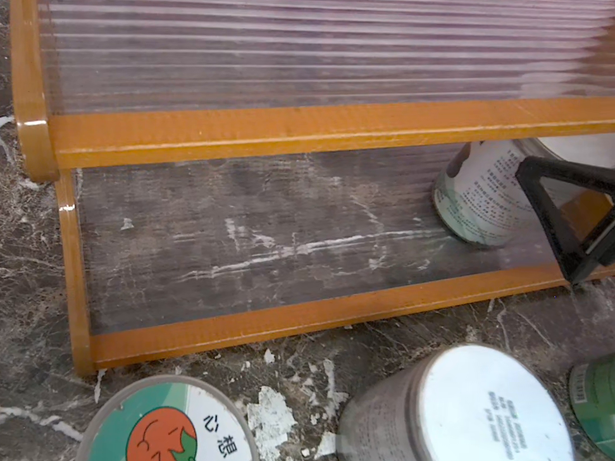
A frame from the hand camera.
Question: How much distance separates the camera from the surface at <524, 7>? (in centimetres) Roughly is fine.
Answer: I'd say 33 cm.

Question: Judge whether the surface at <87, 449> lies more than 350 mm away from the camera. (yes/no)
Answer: no

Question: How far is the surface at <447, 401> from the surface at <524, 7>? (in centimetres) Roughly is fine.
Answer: I get 25 cm.

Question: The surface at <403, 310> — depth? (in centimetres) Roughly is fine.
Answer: It's roughly 34 cm from the lens.

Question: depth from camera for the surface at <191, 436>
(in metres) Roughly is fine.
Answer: I'd estimate 0.18 m.

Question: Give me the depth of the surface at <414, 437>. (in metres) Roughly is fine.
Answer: The camera is 0.22 m from the surface at <414, 437>.

